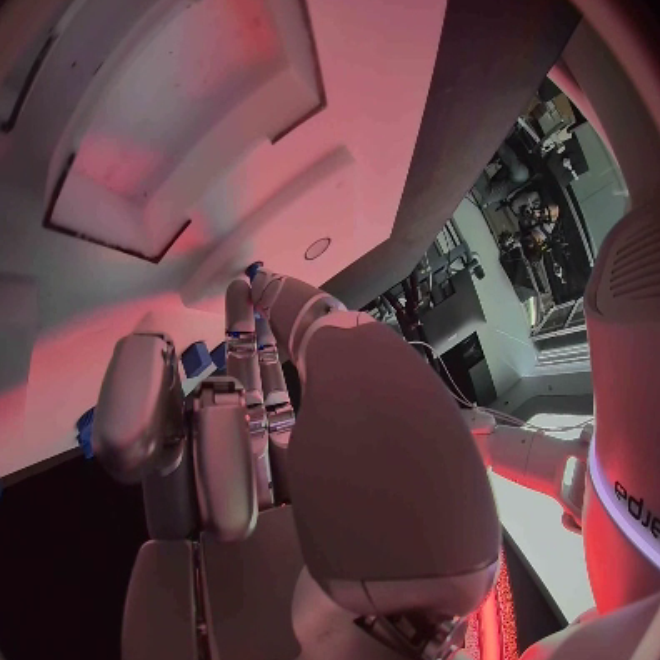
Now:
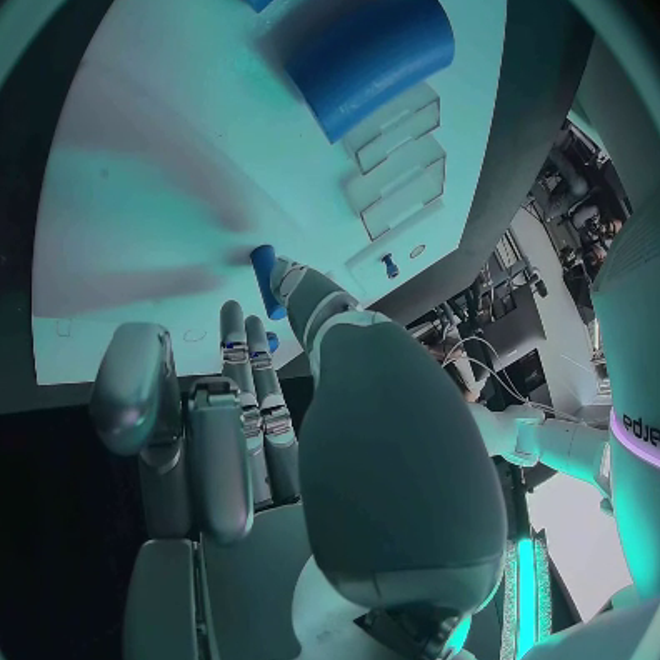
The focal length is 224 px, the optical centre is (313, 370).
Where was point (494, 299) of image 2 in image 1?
[432, 285]
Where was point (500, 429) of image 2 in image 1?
hidden
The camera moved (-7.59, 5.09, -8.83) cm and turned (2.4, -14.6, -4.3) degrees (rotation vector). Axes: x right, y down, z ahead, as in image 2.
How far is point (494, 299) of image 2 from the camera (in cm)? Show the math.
Match in image 1: (432, 285)
Lens distortion: too large to triangulate
Depth ≈ 116.9 cm
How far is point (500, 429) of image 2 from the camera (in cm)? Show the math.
Match in image 1: hidden, so can't triangulate
Depth ≈ 35.8 cm
